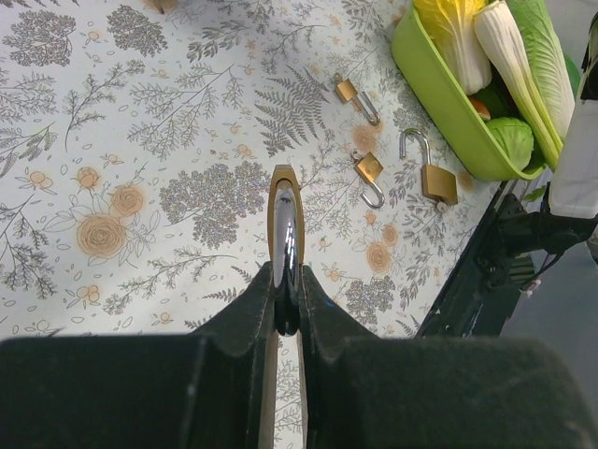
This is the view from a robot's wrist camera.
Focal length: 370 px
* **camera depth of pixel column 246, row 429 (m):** 0.070
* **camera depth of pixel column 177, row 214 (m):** 0.366
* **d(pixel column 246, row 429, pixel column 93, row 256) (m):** 0.301
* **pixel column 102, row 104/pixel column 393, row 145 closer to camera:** pixel column 102, row 104
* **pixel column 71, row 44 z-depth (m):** 0.357
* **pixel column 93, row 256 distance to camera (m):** 0.320
